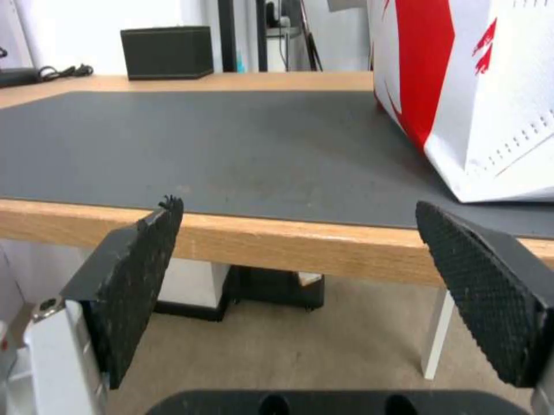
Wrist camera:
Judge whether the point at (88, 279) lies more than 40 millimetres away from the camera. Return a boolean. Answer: true
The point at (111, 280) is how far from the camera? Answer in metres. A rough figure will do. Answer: approximately 0.08 metres
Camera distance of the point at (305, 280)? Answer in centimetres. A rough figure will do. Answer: approximately 122 centimetres
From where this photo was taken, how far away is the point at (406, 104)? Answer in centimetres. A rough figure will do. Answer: approximately 24 centimetres
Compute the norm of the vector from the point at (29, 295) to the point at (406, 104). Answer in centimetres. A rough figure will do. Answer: approximately 173 centimetres
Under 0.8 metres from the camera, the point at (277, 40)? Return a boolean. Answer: false
